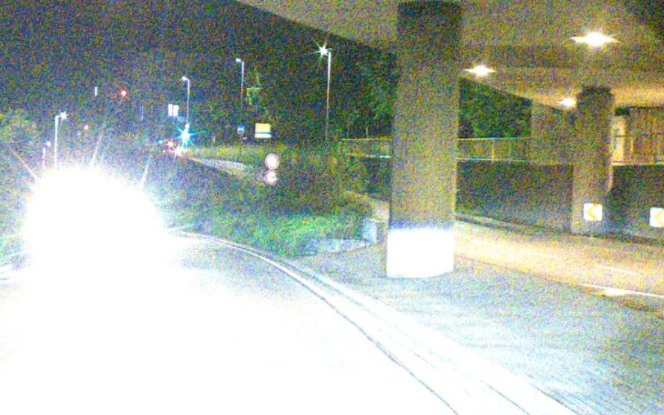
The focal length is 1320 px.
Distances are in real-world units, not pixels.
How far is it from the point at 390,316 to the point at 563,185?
29.1 m

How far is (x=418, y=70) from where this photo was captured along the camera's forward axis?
26.5 m

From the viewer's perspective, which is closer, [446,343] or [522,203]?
[446,343]

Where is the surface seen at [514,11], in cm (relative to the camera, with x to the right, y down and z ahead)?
(374, -382, 2721)

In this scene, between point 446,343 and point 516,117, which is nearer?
point 446,343

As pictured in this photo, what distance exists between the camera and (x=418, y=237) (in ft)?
87.0

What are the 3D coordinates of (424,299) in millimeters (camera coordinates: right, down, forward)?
(1453, 1387, 20910)

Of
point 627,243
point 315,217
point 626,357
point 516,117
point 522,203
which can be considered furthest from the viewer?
point 516,117

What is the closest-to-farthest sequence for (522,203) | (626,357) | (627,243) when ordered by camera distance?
(626,357)
(627,243)
(522,203)

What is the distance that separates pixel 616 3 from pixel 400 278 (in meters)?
6.63

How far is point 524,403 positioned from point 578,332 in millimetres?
4801

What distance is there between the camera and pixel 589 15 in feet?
89.6

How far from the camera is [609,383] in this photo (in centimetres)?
1102

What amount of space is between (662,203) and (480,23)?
15752 mm

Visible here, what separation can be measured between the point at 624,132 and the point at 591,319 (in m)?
39.0

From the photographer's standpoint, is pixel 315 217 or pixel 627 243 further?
pixel 315 217

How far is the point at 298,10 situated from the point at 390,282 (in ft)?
21.3

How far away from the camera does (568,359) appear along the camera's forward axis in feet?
41.3

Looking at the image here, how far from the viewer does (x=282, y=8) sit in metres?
28.7

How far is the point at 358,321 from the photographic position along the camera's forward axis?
61.3 feet

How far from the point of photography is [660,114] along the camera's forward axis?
53.8 metres

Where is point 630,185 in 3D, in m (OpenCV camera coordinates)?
(10.21, -0.73, 45.59)

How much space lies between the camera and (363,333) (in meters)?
16.9
